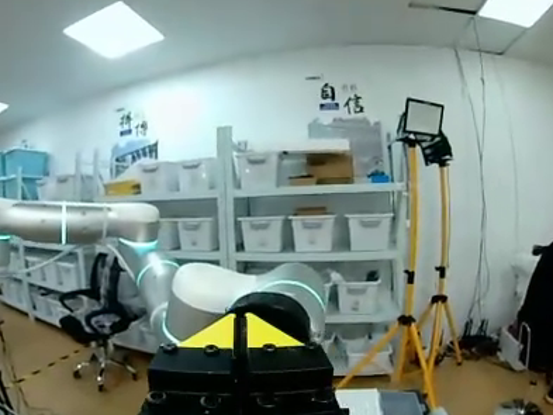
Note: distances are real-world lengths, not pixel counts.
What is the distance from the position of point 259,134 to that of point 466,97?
188.4cm

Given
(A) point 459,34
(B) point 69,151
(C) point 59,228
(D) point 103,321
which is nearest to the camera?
(C) point 59,228

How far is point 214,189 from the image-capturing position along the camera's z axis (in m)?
2.008

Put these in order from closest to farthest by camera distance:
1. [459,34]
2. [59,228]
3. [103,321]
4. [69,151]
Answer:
1. [59,228]
2. [103,321]
3. [459,34]
4. [69,151]

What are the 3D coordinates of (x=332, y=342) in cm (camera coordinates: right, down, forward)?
(42.7, 96.9, 197.0)

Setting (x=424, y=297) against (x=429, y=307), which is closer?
(x=429, y=307)

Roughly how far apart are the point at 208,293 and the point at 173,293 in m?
0.046

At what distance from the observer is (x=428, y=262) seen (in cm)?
210.4

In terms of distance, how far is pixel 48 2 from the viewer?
1156 mm

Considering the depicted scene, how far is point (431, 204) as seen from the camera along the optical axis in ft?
6.931

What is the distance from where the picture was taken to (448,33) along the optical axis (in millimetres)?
1878

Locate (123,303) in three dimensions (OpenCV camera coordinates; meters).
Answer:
(-1.221, 0.781, 2.080)

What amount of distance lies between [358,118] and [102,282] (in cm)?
237.0

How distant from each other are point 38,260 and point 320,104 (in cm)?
313.5

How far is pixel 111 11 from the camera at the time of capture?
1.456m

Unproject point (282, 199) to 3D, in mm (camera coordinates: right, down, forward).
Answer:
(44, -66, 2298)

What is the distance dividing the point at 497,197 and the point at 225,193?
225.3 centimetres

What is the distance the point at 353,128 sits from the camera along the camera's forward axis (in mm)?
2271

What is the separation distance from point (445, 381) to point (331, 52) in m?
2.731

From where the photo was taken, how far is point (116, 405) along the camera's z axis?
138.4 centimetres

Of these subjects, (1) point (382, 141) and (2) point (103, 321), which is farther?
(1) point (382, 141)

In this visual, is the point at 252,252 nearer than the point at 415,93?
Yes

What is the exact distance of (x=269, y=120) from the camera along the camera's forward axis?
2.396 metres
